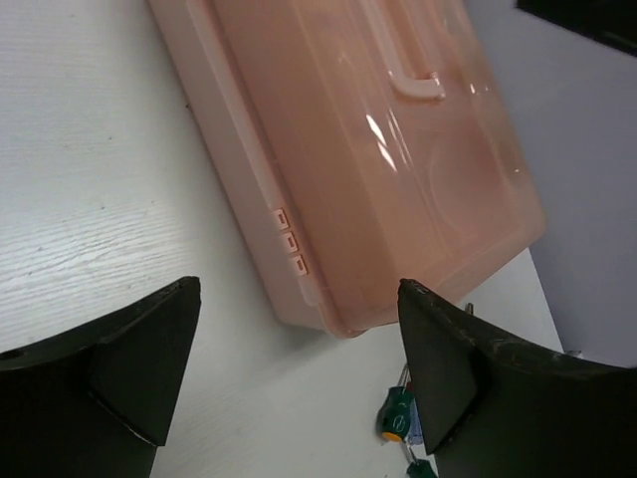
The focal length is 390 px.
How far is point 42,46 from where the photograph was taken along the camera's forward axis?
1.112ft

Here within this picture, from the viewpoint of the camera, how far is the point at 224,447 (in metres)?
0.357

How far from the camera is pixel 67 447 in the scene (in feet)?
0.235

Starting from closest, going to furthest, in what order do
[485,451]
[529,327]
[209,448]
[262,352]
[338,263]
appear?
1. [485,451]
2. [338,263]
3. [209,448]
4. [262,352]
5. [529,327]

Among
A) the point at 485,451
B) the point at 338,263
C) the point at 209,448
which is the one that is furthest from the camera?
the point at 209,448

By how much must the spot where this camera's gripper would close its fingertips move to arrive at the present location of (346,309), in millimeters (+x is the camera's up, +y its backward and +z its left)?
(-34, -153, -33)

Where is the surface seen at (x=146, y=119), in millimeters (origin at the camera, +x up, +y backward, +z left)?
(121, -379, 160)

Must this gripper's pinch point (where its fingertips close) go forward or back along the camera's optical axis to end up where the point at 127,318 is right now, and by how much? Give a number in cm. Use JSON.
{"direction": "back", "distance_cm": 4.9}

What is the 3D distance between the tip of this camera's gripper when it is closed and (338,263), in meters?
0.143

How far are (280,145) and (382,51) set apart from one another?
0.321 ft

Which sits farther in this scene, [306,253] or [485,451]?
[306,253]

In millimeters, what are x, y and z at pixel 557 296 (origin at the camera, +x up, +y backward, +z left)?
(-108, -782, -499)

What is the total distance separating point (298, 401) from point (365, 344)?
4.43 inches

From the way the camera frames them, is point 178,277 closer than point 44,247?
No

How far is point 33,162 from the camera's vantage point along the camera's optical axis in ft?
1.044

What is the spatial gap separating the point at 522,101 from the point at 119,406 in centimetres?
85.9

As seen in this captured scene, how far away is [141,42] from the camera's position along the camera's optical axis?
0.391 metres

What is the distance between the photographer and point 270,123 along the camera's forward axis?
297 mm

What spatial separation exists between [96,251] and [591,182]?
30.94 inches

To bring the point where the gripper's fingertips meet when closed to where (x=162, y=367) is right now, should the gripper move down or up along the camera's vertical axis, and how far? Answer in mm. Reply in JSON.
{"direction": "down", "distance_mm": 20}

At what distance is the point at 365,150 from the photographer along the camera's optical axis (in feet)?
0.826

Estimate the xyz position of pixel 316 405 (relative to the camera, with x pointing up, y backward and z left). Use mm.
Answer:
(-175, -419, -5)

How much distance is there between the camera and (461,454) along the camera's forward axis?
8.6 centimetres

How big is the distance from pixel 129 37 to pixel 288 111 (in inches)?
8.90

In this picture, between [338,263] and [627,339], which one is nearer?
[338,263]

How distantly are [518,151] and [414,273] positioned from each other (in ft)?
0.606

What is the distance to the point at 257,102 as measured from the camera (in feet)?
0.992
